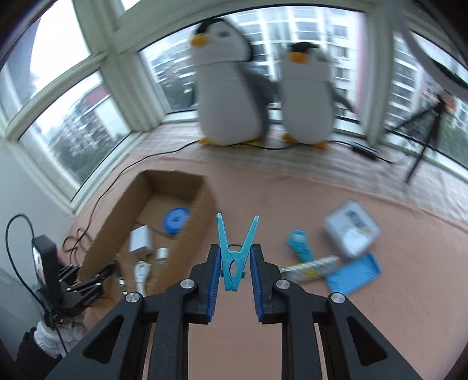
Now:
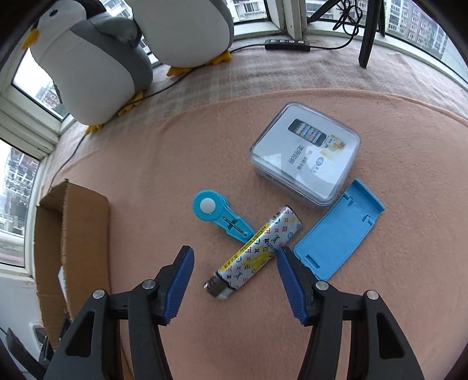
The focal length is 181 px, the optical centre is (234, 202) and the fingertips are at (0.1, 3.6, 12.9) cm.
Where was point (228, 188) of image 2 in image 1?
[306, 232]
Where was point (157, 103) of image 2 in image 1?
[268, 156]
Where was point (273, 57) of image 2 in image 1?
[352, 158]
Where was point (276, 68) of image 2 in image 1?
[351, 169]
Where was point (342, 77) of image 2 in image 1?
[389, 188]
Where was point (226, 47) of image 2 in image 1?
[326, 136]
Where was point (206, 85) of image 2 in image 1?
[306, 162]
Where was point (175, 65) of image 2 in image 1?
[291, 136]
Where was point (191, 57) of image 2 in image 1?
[304, 134]
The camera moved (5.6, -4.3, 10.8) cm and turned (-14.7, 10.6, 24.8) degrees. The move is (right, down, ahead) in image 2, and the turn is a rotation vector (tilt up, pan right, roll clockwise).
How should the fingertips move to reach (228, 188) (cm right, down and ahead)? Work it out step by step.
Same point in image 1: (306, 232)
Lens distortion: too large to triangulate
Estimated depth: about 15.1 cm
Right of the camera = (x - centre x) * depth / focal length = (228 - 234) * 15.1 / 181 = -0.5 cm
Down from the camera = (y - centre y) * depth / focal length = (188 - 202) * 15.1 / 181 = -1.2 cm
Offset = (right, down, depth) - fingertips = (-0.5, -1.2, 15.1) - (0.1, 3.6, 12.9) = (-0.6, -4.8, 2.2) cm
If I closed now, would that point be between the fingertips? no
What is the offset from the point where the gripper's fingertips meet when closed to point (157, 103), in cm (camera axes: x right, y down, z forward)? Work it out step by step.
Same point in image 1: (268, 156)
Lens distortion: too large to triangulate
Estimated depth: about 21.4 cm
Right of the camera: about -11.1 cm
Down from the camera: about -14.3 cm
Offset = (right, down, depth) - fingertips = (-11.1, -14.3, 21.4) - (0.1, 3.6, 12.9) = (-11.2, -17.9, 8.5) cm
If I closed now, would that point be between the fingertips? no
